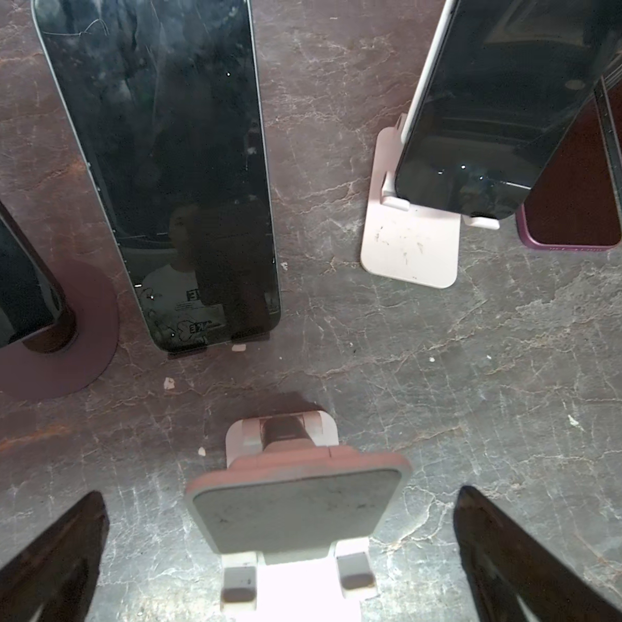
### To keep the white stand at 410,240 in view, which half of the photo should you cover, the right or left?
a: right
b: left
b

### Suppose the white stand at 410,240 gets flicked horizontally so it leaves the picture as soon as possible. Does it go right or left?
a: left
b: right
b

